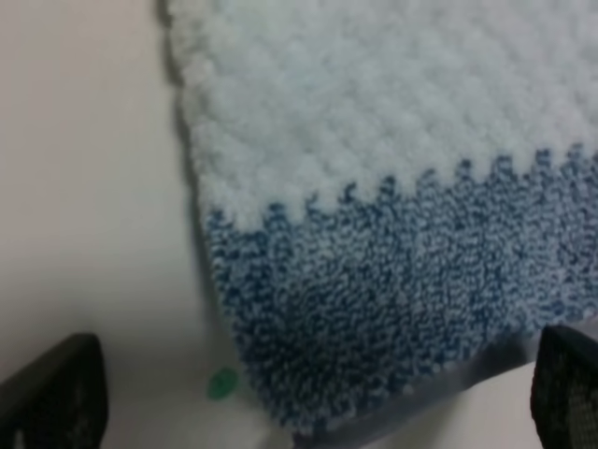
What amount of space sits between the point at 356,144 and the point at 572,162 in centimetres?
4.6

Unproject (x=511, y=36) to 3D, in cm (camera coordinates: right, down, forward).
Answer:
(3.8, -3.4, 10.3)

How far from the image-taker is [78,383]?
10.0 cm

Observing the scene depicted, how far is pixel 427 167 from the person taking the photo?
0.108 m

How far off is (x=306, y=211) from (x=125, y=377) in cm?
5.5

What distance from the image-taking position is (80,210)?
4.26 inches

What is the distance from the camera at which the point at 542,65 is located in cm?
10.6

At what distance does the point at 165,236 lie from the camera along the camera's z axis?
0.114 meters

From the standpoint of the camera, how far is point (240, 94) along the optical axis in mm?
95

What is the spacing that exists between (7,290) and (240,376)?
5.1 cm

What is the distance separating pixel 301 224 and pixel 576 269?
0.066m

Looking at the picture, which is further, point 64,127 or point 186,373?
point 186,373

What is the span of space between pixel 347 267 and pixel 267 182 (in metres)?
0.024

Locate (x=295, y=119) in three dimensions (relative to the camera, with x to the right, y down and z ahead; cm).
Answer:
(-0.1, -1.8, 9.8)

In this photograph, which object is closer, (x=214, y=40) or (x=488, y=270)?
(x=214, y=40)

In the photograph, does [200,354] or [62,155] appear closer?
[62,155]

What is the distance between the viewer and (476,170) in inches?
4.37

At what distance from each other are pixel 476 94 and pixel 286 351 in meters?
0.059

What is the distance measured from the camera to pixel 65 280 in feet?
0.367

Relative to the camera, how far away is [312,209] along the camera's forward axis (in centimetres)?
10.4

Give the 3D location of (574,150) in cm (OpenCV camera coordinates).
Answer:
(5.4, -1.5, 11.5)
